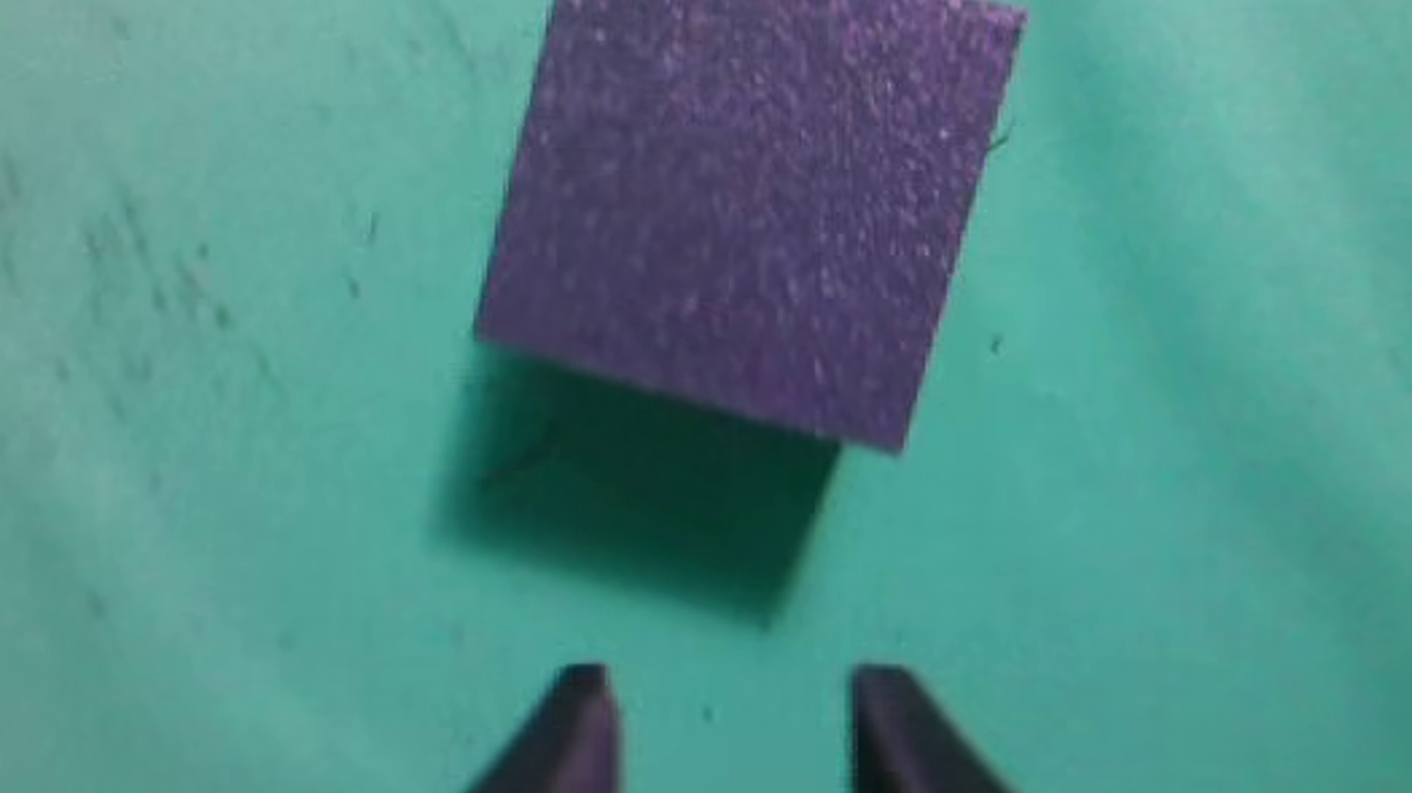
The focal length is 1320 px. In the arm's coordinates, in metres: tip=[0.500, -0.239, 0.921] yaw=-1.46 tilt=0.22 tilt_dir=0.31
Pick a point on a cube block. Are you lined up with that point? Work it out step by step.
Cube block: at (751, 157)
Spot straight below the gripper: (737, 411)
Offset right in the image ≈ 0.002 m
Offset up in the image ≈ 0.043 m
Image right, in the arm's axes = (cos(yaw), sin(yaw)) = (cos(-1.46), sin(-1.46)) = (0.111, -0.994)
Image up, in the arm's axes = (-sin(yaw), cos(yaw)) = (0.994, 0.111)
Move = offset right × image right + offset up × image up = 0.002 × (0.111, -0.994) + 0.043 × (0.994, 0.111) = (0.043, 0.003) m
New position = tip + move = (0.500, -0.239) + (0.043, 0.003) = (0.543, -0.236) m
Length of the move = √(0.043² + 0.003²) = 0.043 m
Lined up (within 0.02 m)? 0.043 ≥ 0.02, so no
